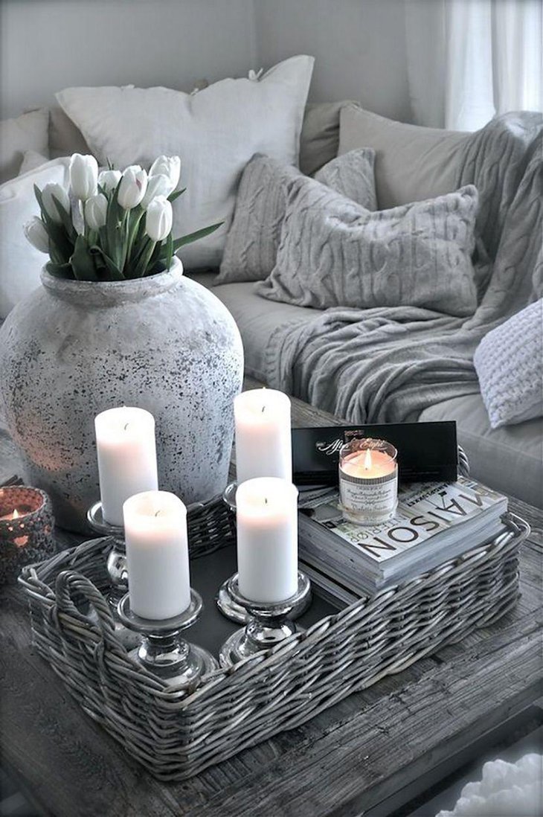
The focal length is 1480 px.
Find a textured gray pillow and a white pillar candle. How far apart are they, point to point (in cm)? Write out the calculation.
Textured gray pillow: at (376, 253), depth ≈ 319.5 cm
White pillar candle: at (156, 555), depth ≈ 165.4 cm
Offset in the image plane ≈ 61.0 cm
Depth offset = 319.5 - 165.4 = 154.1 cm
Straight-line distance = sqrt(offset in the image plane^2 + depth offset^2) = sqrt(61.0^2 + 154.1^2) = 165.7 cm
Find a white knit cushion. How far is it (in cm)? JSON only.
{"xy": [198, 139], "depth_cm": 367.9}
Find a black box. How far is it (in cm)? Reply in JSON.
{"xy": [407, 438], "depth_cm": 193.9}
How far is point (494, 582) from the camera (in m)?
1.872
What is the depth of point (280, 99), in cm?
382.5
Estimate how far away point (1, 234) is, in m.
3.161
